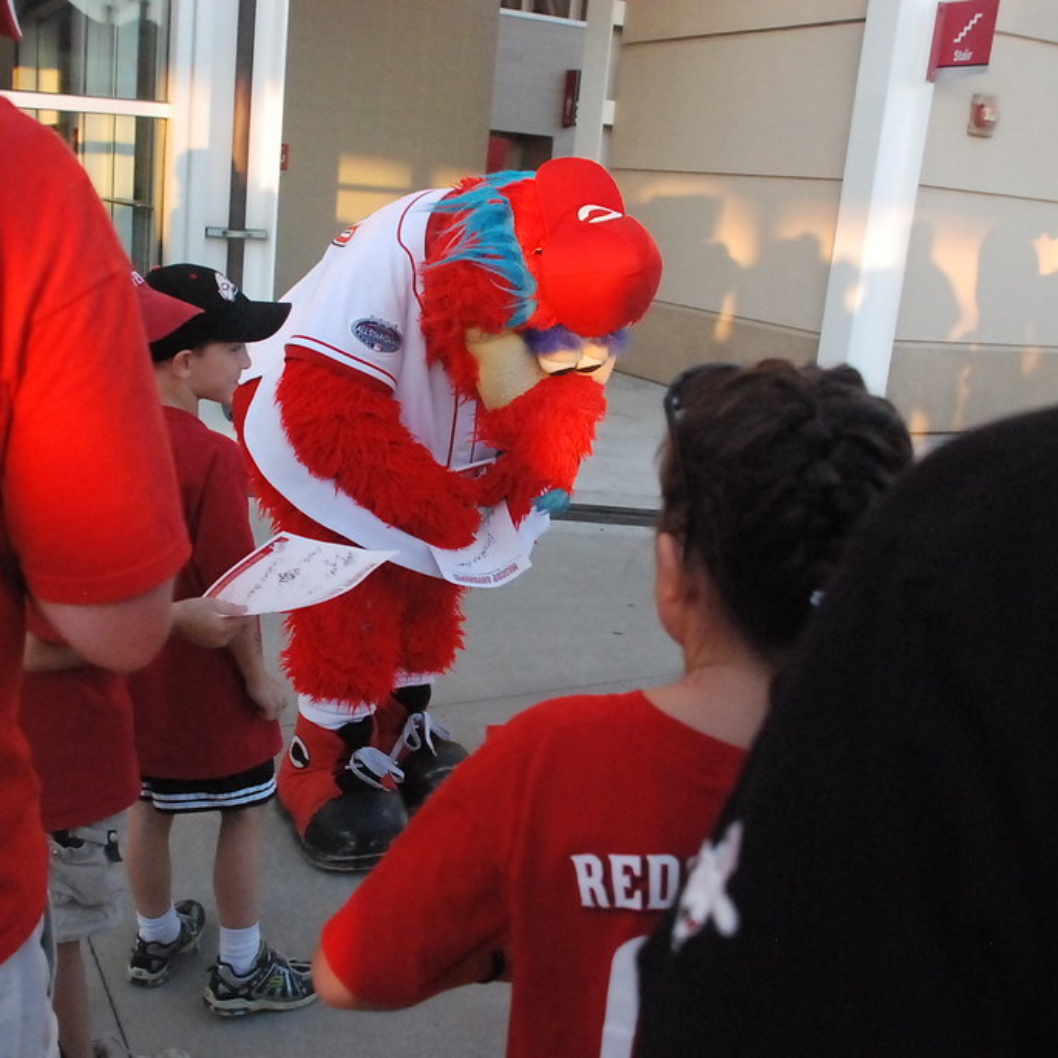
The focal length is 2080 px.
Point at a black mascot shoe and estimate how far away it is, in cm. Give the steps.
Pixel: (340, 796)
Edges: (315, 723), (363, 868)
Size in pixels = √((363 − 315)² + (868 − 723)²) = 153 px
True size ≈ 29.5 cm
Distance from the camera = focal length × true size / size in pixels = 2080 × 29.5 / 153 = 401.0 cm
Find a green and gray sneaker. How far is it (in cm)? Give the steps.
Pixel: (260, 986)
Edges: (204, 993), (311, 978)
Size in pixels = √((311 − 204)² + (993 − 978)²) = 108 px
True size ≈ 18.2 cm
Distance from the camera = focal length × true size / size in pixels = 2080 × 18.2 / 108 = 350.5 cm
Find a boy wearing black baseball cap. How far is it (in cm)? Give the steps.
Pixel: (209, 681)
Edges: (203, 271), (215, 1009)
Size in pixels = √((215 − 203)² + (1009 − 271)²) = 738 px
True size ≈ 118.3 cm
Distance from the camera = focal length × true size / size in pixels = 2080 × 118.3 / 738 = 333.4 cm
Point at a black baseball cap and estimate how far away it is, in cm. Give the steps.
Pixel: (215, 306)
Edges: (144, 280), (286, 322)
Size in pixels = √((286 − 144)² + (322 − 280)²) = 148 px
True size ≈ 24.0 cm
Distance from the camera = focal length × true size / size in pixels = 2080 × 24.0 / 148 = 337.3 cm
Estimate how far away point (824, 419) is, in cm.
232.9
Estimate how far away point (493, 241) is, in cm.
362.9
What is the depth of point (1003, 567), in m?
1.768
